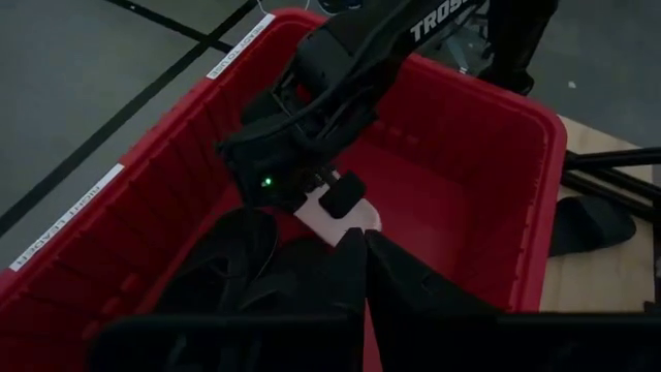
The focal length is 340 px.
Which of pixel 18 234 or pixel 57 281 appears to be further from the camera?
pixel 18 234

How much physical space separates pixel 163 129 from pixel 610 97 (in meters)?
2.554

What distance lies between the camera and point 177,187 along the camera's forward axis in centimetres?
41.8

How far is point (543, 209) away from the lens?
36.0 cm

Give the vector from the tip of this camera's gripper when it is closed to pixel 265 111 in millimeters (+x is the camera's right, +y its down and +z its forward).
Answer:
(-67, -86, 177)

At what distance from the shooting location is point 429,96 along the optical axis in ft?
1.638

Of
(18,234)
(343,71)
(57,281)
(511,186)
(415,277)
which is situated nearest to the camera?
(415,277)

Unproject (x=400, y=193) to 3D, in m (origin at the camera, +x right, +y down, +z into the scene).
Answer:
(0.118, 0.008, 0.586)

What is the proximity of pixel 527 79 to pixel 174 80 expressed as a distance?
5.977ft

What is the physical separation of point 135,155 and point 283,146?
0.558 feet

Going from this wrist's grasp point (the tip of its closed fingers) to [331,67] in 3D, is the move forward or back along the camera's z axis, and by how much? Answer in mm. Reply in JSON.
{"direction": "forward", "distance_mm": 147}

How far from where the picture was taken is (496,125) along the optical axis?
1.589 ft

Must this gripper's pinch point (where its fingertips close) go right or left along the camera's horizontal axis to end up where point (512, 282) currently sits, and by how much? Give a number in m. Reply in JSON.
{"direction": "right", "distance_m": 0.169}

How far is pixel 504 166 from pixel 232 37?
1995 mm

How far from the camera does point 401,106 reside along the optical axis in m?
0.536

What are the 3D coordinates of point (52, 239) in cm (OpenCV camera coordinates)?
(-25.3, 4.5, 29.8)

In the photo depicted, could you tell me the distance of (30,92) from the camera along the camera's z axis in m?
1.710

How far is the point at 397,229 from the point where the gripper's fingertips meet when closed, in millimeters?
454

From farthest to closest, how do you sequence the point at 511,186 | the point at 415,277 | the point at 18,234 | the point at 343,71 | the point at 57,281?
the point at 18,234 → the point at 511,186 → the point at 57,281 → the point at 343,71 → the point at 415,277

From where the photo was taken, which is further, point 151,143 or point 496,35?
point 496,35

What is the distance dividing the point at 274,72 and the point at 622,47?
2.838m

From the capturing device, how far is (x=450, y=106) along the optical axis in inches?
19.58

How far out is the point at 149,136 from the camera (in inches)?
14.05

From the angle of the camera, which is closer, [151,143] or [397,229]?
[151,143]

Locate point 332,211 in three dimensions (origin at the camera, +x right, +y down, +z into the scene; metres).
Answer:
(-0.001, 0.028, 0.421)

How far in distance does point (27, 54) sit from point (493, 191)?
245.2 cm

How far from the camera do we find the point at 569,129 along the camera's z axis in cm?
69.7
